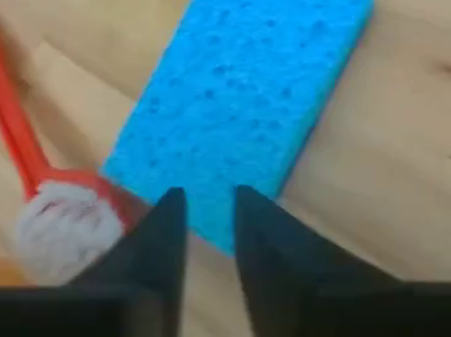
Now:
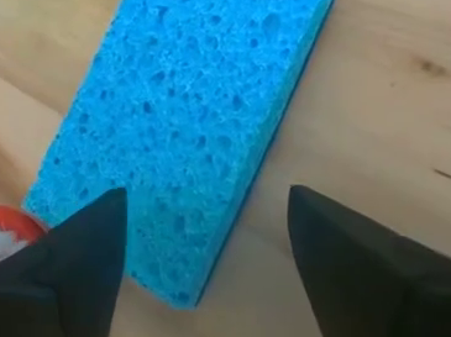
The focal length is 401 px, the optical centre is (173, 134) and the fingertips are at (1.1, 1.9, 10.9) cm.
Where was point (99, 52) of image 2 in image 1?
[169, 46]
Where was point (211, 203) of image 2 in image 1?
[261, 173]
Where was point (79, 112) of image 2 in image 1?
[151, 96]
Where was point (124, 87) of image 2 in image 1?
[190, 76]
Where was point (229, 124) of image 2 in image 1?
[279, 110]
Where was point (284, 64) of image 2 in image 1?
[328, 64]
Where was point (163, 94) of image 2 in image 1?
[223, 84]
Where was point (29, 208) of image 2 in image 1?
[105, 173]
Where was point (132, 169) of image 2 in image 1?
[196, 145]
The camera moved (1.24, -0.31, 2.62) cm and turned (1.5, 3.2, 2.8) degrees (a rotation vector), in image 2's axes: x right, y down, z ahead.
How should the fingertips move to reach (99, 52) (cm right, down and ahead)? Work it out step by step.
Match in image 1: (169, 46)
Lens distortion: small
With the camera's turn undone = (169, 46) rotated by (-1.5, -3.2, -2.8) degrees = (143, 58)
Parallax in x = 143 - 99 = 44 px
Pixels from centre = 143 - 173 = -30 px
Depth = (focal length * move right - pixels from centre * move ahead) / parallax = (401 * 1.24 - (-30) * 2.62) / 44 = (497.24 - (-78.6)) / 44 = 575.84 / 44 = 13.1 cm
Right of the camera = (x - centre x) * depth / focal length = (99 - 173) * 13.1 / 401 = -2.4 cm
Down from the camera = (y - centre y) * depth / focal length = (52 - 134) * 13.1 / 401 = -2.7 cm
From the fingertips = (right, down, depth) - fingertips = (-2.4, -2.7, 13.1) - (1.1, 1.9, 10.9) = (-3.5, -4.6, 2.2) cm
If I closed now, would that point be between the fingertips? no
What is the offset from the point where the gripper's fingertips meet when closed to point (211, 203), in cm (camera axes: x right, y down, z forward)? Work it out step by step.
Match in image 1: (261, 173)
Lens distortion: small
With the camera's turn undone = (261, 173) rotated by (-1.5, -3.2, -2.8) degrees = (240, 179)
Parallax in x = 240 - 211 = 29 px
Pixels from centre = 240 - 173 = 67 px
Depth = (focal length * move right - pixels from centre * move ahead) / parallax = (401 * 1.24 - 67 * 2.62) / 29 = (497.24 - 175.54) / 29 = 321.7 / 29 = 11.1 cm
Right of the camera = (x - centre x) * depth / focal length = (211 - 173) * 11.1 / 401 = 1.1 cm
Down from the camera = (y - centre y) * depth / focal length = (203 - 134) * 11.1 / 401 = 1.9 cm
From the fingertips = (right, down, depth) - fingertips = (1.1, 1.9, 11.1) - (1.1, 1.9, 10.9) = (0.0, 0.0, 0.2) cm
If I closed now, would that point be between the fingertips? yes
